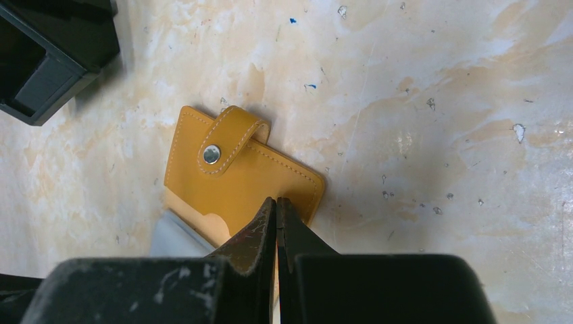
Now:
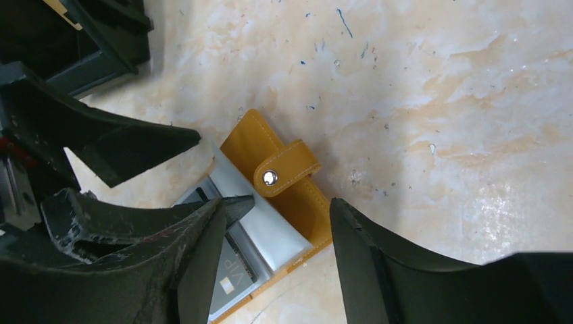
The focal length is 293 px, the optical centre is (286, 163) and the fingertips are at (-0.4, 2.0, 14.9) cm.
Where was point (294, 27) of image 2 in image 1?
out of view
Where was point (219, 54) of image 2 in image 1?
[188, 30]
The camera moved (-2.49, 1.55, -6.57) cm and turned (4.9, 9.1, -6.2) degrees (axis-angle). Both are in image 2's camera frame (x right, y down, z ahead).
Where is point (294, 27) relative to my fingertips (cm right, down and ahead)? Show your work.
Match in image 1: out of view, so can't triangulate
Depth: about 21.7 cm
Right of the camera = (x - centre x) * depth / focal length = (294 - 286) * 21.7 / 293 = 0.6 cm
Down from the camera = (y - centre y) * depth / focal length = (27 - 163) * 21.7 / 293 = -10.1 cm
Offset = (right, down, depth) - fingertips = (0.6, -10.1, 21.7) - (-0.4, 2.0, 14.9) = (1.0, -12.1, 6.8) cm
Would the fingertips close on that exact spot? no
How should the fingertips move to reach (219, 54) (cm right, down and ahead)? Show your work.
Match in image 1: (188, 30)
Lens distortion: small
Without the rotation = (188, 30) rotated by (-4.9, -9.1, 6.2) degrees = (152, 39)
Disparity in x = 152 - 219 = -67 px
Pixels from centre = 152 - 286 = -134 px
Depth = (focal length * move right - pixels from centre * move ahead) / disparity = (293 * (-2.49) - (-134) * (-6.57)) / (-67) = (-729.57 - 880.38) / (-67) = -1609.95 / (-67) = 24.0 cm
Right of the camera = (x - centre x) * depth / focal length = (219 - 286) * 24.0 / 293 = -5.5 cm
Down from the camera = (y - centre y) * depth / focal length = (54 - 163) * 24.0 / 293 = -8.9 cm
Offset = (right, down, depth) - fingertips = (-5.5, -8.9, 24.0) - (-0.4, 2.0, 14.9) = (-5.1, -10.9, 9.1) cm
Would the fingertips close on that exact spot? no
